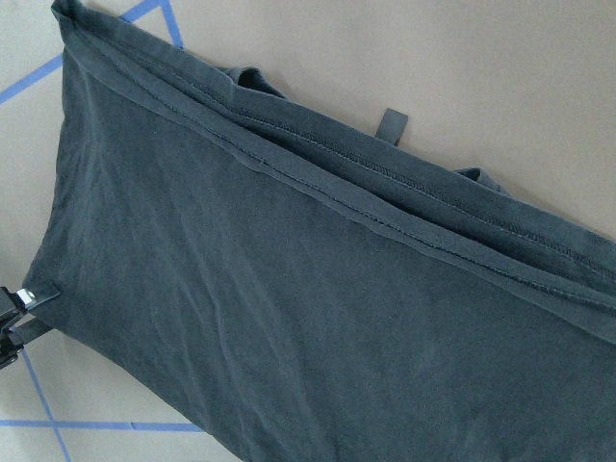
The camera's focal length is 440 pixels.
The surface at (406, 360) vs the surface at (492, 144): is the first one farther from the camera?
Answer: Yes
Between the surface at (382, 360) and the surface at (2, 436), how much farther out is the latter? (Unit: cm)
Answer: 29.0 cm
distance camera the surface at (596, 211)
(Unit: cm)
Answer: 27.1 cm
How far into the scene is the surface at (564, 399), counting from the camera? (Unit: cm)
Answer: 30.4 cm
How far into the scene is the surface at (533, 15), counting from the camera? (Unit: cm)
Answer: 25.9 cm
